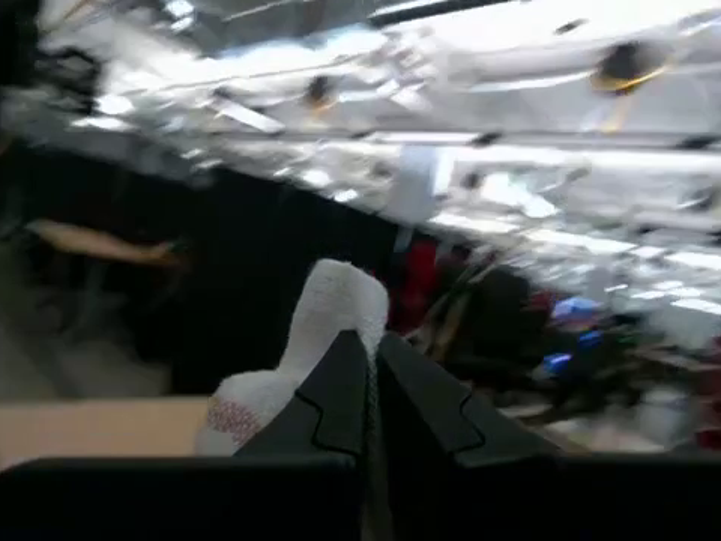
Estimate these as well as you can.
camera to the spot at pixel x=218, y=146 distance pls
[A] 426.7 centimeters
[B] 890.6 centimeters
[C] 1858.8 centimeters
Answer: A
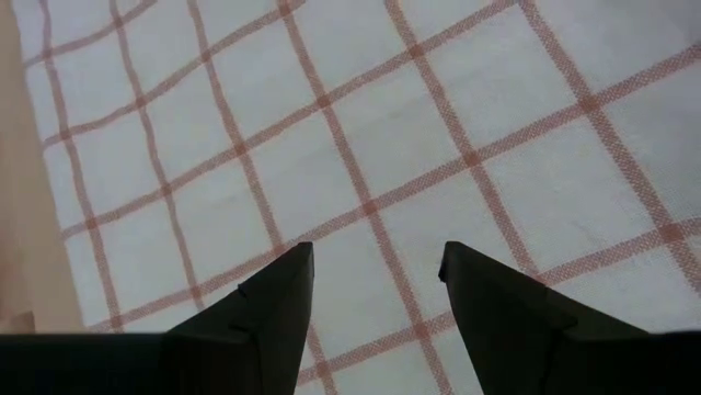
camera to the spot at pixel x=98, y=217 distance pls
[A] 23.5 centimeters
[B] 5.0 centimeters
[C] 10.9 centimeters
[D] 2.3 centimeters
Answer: A
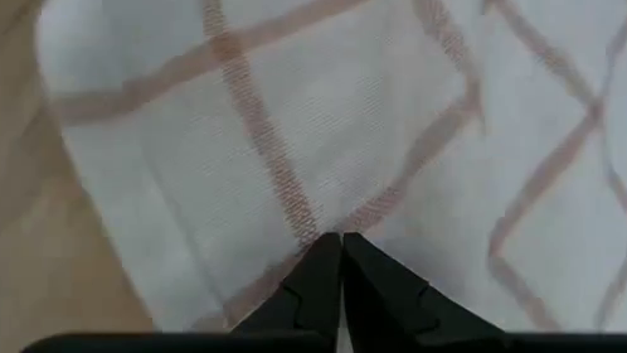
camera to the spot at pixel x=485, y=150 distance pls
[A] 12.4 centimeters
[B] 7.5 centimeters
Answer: A
